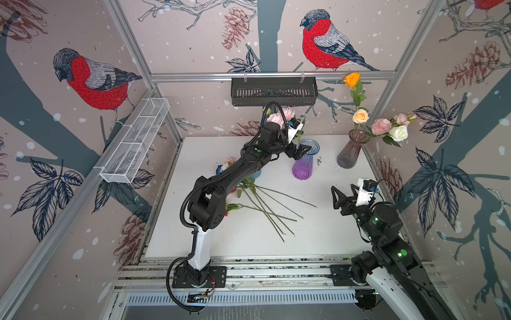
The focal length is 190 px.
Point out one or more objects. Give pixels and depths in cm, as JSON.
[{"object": "white rose stem", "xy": [397, 134], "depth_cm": 66.8}, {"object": "orange rose stem", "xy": [352, 79], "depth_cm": 90.5}, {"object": "mauve glass vase", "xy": [347, 158], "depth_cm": 106.2}, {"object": "pink carnation stem", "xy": [382, 126], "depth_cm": 82.9}, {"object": "black hanging wire basket", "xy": [258, 93], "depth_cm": 109.7}, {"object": "white wire mesh basket", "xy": [149, 115], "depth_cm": 91.9}]
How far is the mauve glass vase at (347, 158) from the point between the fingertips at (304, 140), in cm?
37.5
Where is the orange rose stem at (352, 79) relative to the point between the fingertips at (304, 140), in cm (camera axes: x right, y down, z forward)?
23.9, -29.1, 7.3
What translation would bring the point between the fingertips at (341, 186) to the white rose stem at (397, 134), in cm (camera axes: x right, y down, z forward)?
16.9, -18.8, -5.4
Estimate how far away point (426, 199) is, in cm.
78.9
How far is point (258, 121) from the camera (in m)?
1.22
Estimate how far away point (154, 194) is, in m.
1.01
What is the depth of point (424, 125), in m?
0.80
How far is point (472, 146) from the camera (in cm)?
60.5
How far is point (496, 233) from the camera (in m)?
0.55
